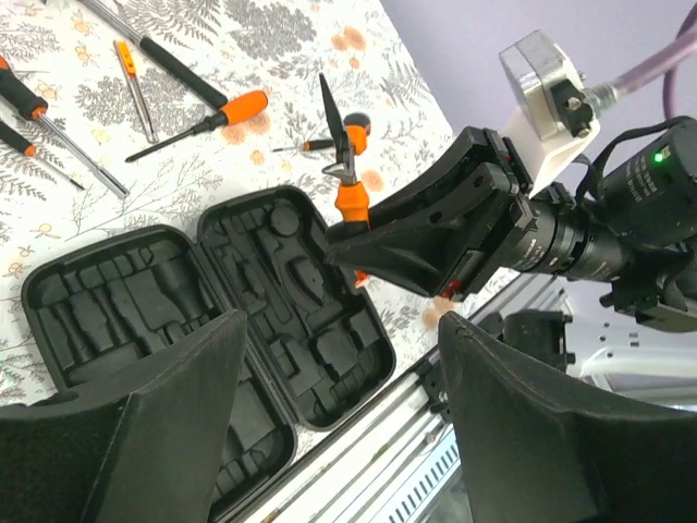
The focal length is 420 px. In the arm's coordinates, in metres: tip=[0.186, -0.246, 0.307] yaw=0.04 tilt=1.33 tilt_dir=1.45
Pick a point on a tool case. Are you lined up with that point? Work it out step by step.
Tool case: pixel (110, 304)
Spot straight below the gripper: (164, 395)
Gap right in the image ≈ -0.059 m
Gap up in the image ≈ 0.068 m
Image right, in the arm's axes = (cos(yaw), sin(yaw)) = (cos(0.04), sin(0.04)) = (0.999, 0.040)
Image up, in the arm's axes = (-sin(yaw), cos(yaw)) = (-0.040, 0.999)
Move = gap right × image right + gap up × image up = -0.059 × (0.999, 0.040) + 0.068 × (-0.040, 0.999) = (-0.062, 0.066) m
Target = tip + move = (0.186, -0.246) + (-0.062, 0.066) = (0.124, -0.180) m
Length of the move = √((-0.062)² + 0.066²) = 0.091 m
Lined up (within 0.02 m)? 0.091 ≥ 0.02, so no
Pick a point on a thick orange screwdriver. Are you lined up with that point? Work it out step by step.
Thick orange screwdriver: pixel (251, 104)
Spot straight below the gripper: (164, 395)
Gap right in the image ≈ 0.037 m
Gap up in the image ≈ 0.333 m
Image right, in the arm's axes = (cos(yaw), sin(yaw)) = (cos(0.04), sin(0.04)) = (0.999, 0.040)
Image up, in the arm's axes = (-sin(yaw), cos(yaw)) = (-0.040, 0.999)
Move = gap right × image right + gap up × image up = 0.037 × (0.999, 0.040) + 0.333 × (-0.040, 0.999) = (0.024, 0.334) m
Target = tip + move = (0.186, -0.246) + (0.024, 0.334) = (0.210, 0.088) m
Length of the move = √(0.024² + 0.334²) = 0.335 m
Lined up (within 0.02 m)? 0.335 ≥ 0.02, so no
